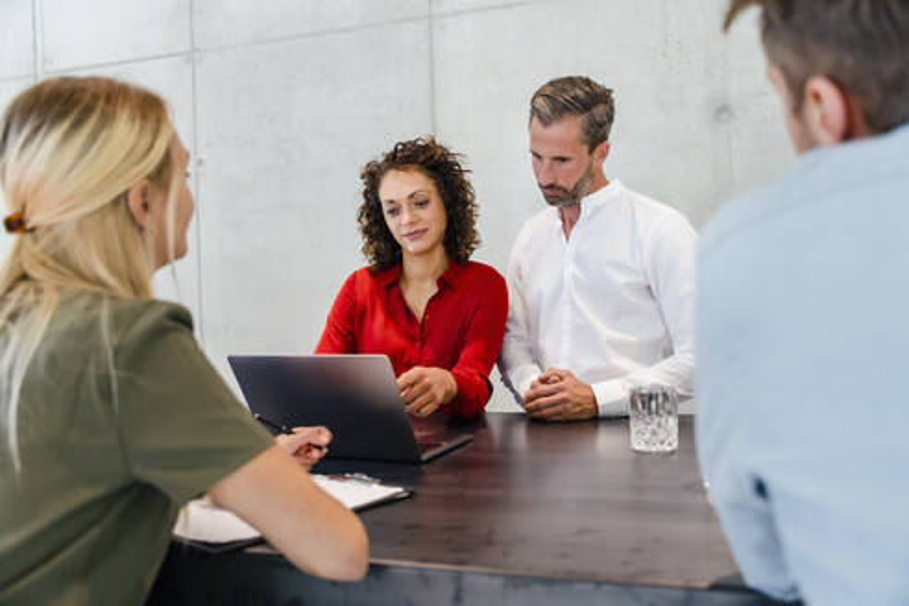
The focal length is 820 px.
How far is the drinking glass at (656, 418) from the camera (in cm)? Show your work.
Edges: (653, 384), (653, 453)
Real size ≈ 13.4 cm
Size in the image = 453 - 384 = 69 px
Depth = focal length · real size / size in the image = 820 · 13.4 / 69 = 159.2 cm
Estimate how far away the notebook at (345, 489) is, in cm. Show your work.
Edges: (173, 537), (407, 488)
Real size ≈ 35.9 cm
Size in the image = √((407 - 173)² + (537 - 488)²) = 239 px
Depth = focal length · real size / size in the image = 820 · 35.9 / 239 = 123.2 cm
